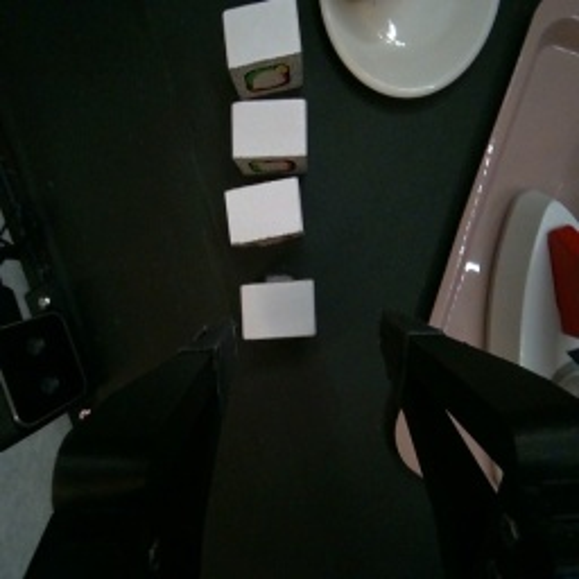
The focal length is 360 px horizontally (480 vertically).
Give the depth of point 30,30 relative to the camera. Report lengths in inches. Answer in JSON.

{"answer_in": 8.8}

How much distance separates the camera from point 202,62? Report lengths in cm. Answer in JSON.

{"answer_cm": 21.9}

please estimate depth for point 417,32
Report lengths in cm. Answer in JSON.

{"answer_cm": 20.8}

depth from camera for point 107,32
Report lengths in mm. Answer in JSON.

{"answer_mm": 222}

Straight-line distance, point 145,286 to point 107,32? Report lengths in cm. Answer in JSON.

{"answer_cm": 12.3}

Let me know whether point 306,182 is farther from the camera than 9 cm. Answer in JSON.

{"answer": true}

